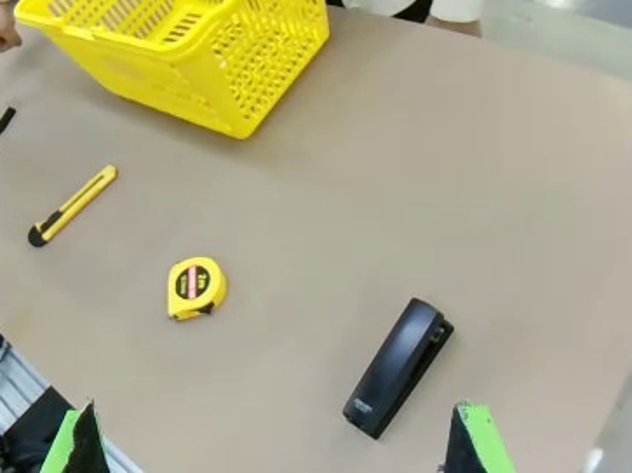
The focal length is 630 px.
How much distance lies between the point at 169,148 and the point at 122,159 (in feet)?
0.229

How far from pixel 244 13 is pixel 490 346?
395 mm

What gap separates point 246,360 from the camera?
0.588 m

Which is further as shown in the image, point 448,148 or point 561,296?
point 448,148

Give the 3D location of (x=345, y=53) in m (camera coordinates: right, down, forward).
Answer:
(0.038, -0.226, 0.757)

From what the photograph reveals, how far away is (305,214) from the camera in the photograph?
0.654 meters

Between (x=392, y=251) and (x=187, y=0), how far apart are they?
53.9 cm

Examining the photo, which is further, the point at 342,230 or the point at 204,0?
the point at 204,0

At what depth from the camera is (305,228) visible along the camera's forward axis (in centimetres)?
64.5

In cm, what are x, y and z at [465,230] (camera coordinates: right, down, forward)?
(14.2, -0.5, 58.9)

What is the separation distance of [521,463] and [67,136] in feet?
2.369

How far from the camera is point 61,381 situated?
0.637 metres

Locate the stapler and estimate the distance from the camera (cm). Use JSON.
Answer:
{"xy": [397, 367], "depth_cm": 49.6}

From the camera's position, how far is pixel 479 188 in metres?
0.607

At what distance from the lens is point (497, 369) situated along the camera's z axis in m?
0.514

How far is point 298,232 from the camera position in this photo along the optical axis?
0.645m

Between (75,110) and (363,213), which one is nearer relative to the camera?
(363,213)

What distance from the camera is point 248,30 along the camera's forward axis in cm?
62.7
